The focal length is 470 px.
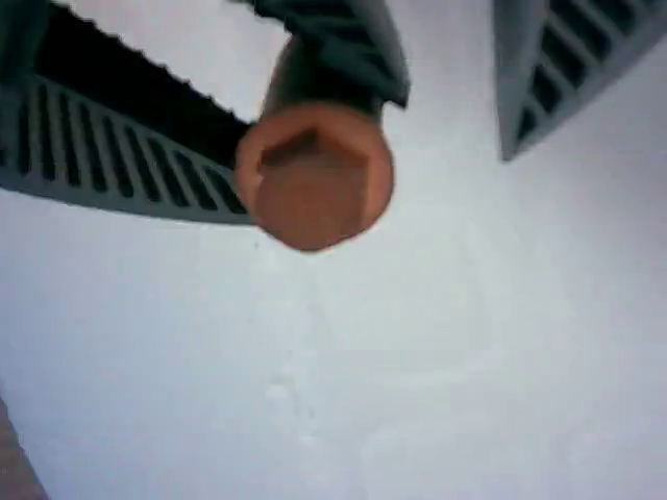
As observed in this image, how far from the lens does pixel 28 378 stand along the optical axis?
0.743ft

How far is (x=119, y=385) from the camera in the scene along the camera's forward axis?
0.774 ft

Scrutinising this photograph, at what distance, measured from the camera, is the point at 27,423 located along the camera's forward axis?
22.2cm

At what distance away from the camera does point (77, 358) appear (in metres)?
0.234
